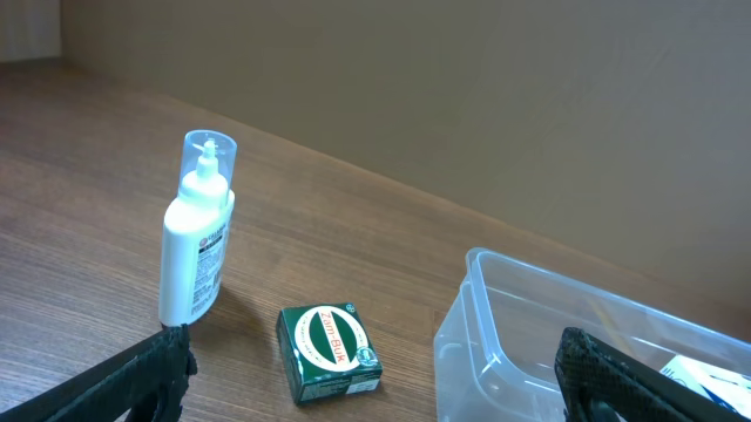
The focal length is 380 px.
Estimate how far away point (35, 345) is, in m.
0.23
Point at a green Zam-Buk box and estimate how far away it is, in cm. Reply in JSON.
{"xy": [332, 365], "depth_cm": 25.9}
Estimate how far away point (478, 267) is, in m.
0.28
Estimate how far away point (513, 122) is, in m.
0.57
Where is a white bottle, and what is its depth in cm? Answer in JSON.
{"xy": [200, 211], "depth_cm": 23.0}
